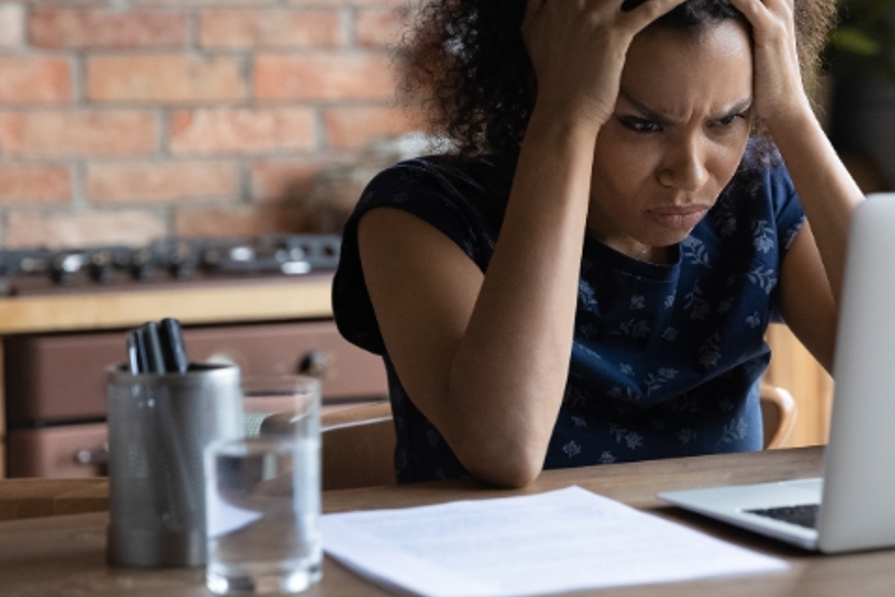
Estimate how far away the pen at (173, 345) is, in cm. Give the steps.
Edge pixels: (167, 317), (178, 373)
Physical size across the line of sight ≈ 3.3 cm
Size in the image = sqrt((178 - 167)^2 + (373 - 317)^2) = 57 px
Focal length ≈ 1570 px
Depth = focal length * physical size / size in the image = 1570 * 3.3 / 57 = 90.9 cm
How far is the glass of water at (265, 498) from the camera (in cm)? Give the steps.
Edge pixels: (267, 377), (266, 594)
Physical size across the line of sight ≈ 11.8 cm
Size in the image = sqrt((267 - 266)^2 + (594 - 377)^2) = 217 px
Depth = focal length * physical size / size in the image = 1570 * 11.8 / 217 = 85.4 cm
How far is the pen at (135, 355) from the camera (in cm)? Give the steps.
Edge pixels: (133, 329), (138, 374)
Physical size across the line of sight ≈ 2.6 cm
Size in the image = sqrt((138 - 133)^2 + (374 - 329)^2) = 45 px
Depth = focal length * physical size / size in the image = 1570 * 2.6 / 45 = 90.7 cm
